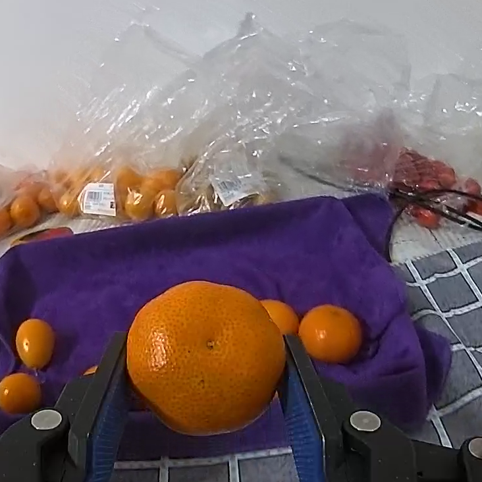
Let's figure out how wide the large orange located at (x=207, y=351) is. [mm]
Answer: I'd say 39 millimeters.
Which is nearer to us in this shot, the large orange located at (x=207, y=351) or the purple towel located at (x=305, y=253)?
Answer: Looks like the large orange.
